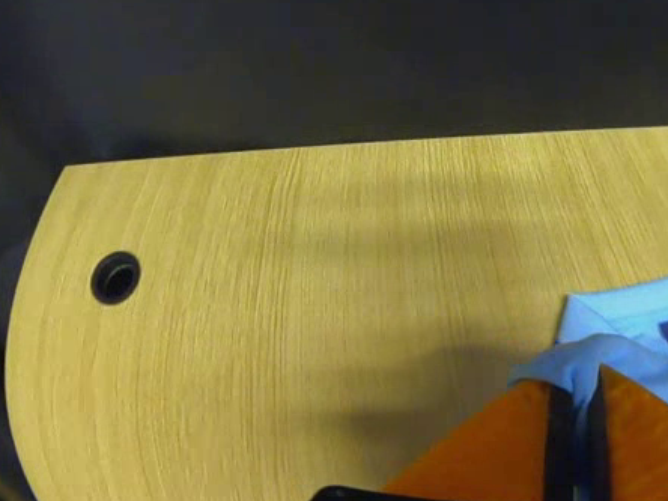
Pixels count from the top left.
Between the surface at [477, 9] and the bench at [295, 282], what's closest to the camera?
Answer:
the surface at [477, 9]
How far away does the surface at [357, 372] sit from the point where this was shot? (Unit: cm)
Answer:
approximately 31.6 cm
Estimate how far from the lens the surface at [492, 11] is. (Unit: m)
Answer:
approximately 0.270 m
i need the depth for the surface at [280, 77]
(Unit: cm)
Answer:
approximately 36.5 cm
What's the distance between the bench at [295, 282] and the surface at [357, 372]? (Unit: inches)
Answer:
approximately 3.7 in
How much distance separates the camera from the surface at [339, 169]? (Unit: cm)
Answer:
approximately 43.1 cm
